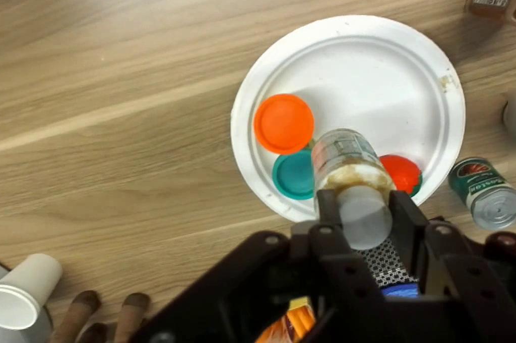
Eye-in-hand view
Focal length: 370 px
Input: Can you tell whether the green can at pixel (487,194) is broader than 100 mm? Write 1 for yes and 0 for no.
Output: 0
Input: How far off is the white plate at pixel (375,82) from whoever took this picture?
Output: 345 mm
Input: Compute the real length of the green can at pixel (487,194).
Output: 76 mm
